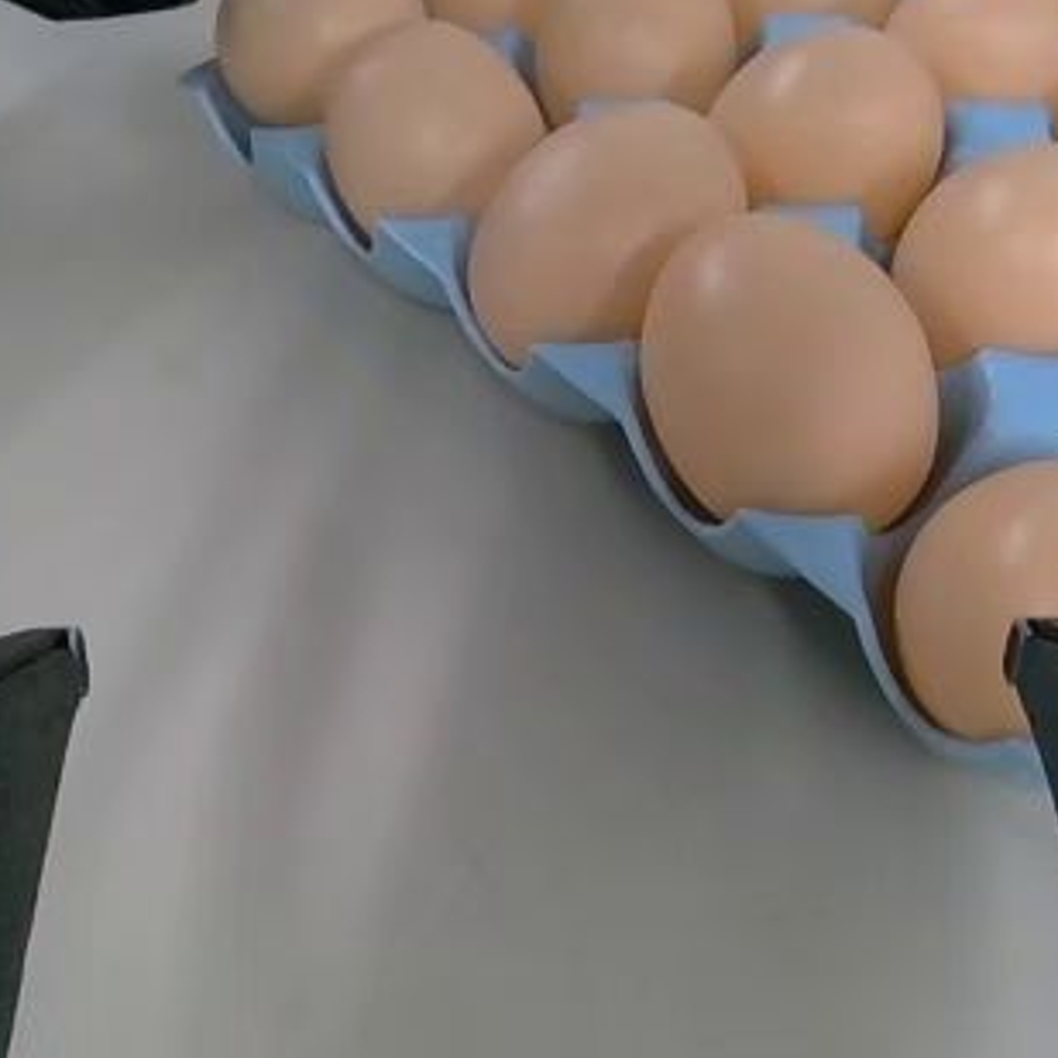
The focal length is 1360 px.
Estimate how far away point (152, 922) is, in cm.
19.3
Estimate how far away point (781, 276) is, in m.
0.194
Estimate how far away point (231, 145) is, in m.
0.286
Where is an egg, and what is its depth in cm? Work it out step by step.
Location: (791, 393)
Endpoints: (640, 358), (931, 377)
Span in pixels = sqrt((931 - 640)**2 + (377 - 358)**2) = 292 px
Actual span ~ 4.1 cm
Distance from the camera = focal length * actual span / span in pixels = 1360 * 4.1 / 292 = 19.1 cm
